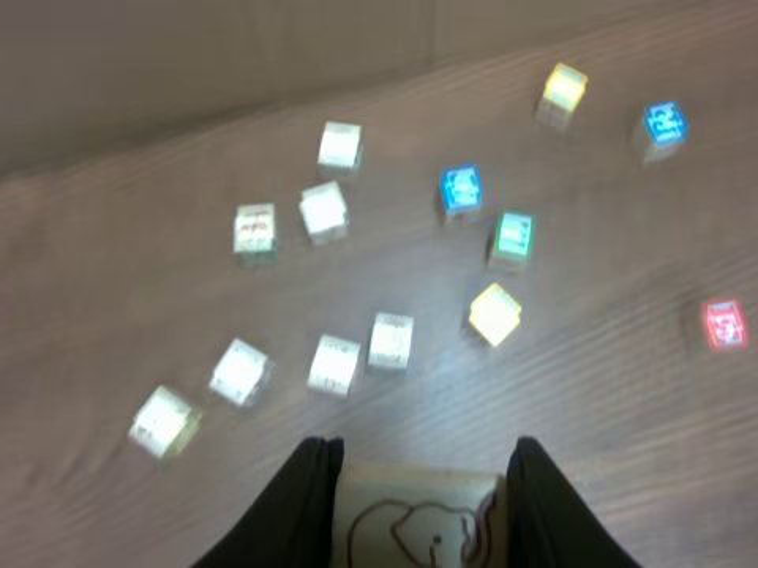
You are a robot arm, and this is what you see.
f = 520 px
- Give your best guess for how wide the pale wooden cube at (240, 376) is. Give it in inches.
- 1.4 inches
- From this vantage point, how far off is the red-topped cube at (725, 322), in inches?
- 15.2 inches
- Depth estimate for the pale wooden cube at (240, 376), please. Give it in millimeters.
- 371 millimeters
